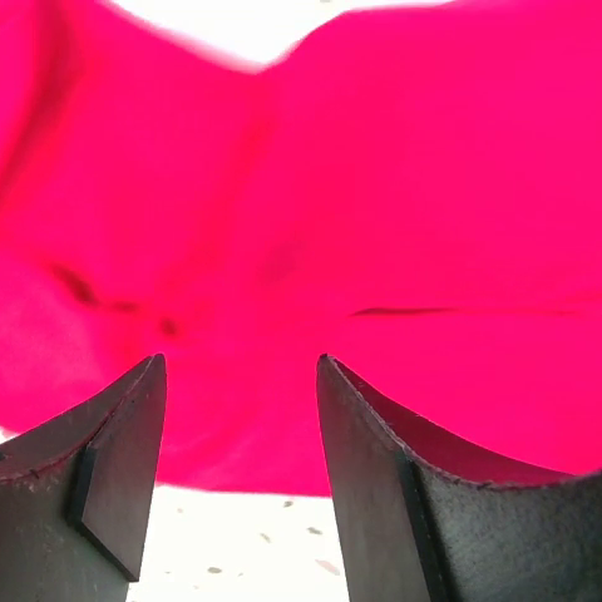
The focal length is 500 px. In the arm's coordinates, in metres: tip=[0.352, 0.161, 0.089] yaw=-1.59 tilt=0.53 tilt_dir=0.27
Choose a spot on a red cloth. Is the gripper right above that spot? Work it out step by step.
Red cloth: pixel (72, 197)
Going straight down, the gripper lands at: (269, 290)
Offset right in the picture: about -0.085 m
Offset up in the picture: about 0.039 m
Picture right, in the arm's axes = (cos(yaw), sin(yaw)) = (cos(-1.59), sin(-1.59)) = (-0.019, -1.000)
Picture up, in the arm's axes = (-sin(yaw), cos(yaw)) = (1.000, -0.019)
Move = offset right * picture right + offset up * picture up = -0.085 * (-0.019, -1.000) + 0.039 * (1.000, -0.019) = (0.041, 0.084) m
Goal = tip + move = (0.352, 0.161) + (0.041, 0.084) = (0.393, 0.245) m
Distance to move = sqrt(0.041^2 + 0.084^2) = 0.093 m
Lined up (within 0.02 m)? 0.093 >= 0.02, so no
